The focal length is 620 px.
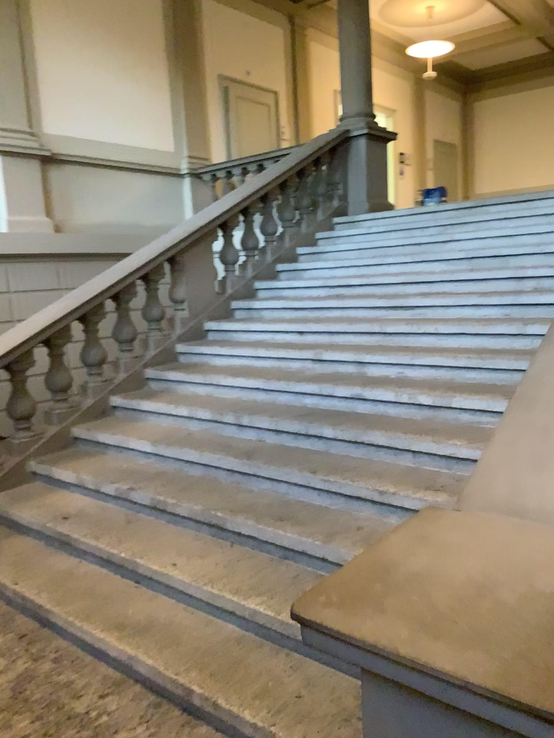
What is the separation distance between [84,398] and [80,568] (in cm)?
158

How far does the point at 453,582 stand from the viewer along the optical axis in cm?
115

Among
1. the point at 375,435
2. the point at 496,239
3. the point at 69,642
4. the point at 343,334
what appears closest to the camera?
the point at 69,642

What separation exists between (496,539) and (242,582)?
1488 mm

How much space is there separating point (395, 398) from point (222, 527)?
1181mm

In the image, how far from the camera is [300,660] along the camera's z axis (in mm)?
2254

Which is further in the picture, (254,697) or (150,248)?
(150,248)

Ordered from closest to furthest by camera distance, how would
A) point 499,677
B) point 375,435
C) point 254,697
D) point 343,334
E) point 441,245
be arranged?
point 499,677
point 254,697
point 375,435
point 343,334
point 441,245

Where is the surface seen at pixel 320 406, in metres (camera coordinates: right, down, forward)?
(0.26, 0.26, 3.57)

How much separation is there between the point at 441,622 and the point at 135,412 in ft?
11.4

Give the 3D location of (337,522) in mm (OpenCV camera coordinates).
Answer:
(273, 710, 2717)

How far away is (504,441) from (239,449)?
204 centimetres

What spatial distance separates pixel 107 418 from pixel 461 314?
2.52 m

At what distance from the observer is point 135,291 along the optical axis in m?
4.77

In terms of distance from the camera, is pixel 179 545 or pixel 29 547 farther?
pixel 29 547

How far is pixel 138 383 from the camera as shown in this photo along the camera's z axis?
15.4 ft

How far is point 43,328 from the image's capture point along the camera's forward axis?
13.6 feet

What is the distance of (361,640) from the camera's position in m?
1.02

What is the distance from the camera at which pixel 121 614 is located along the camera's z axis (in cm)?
265

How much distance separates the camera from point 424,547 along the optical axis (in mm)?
1296

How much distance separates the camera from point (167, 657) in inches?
92.4

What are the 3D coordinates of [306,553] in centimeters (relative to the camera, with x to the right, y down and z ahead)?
(13, 81, 260)

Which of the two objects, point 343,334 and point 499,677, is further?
point 343,334
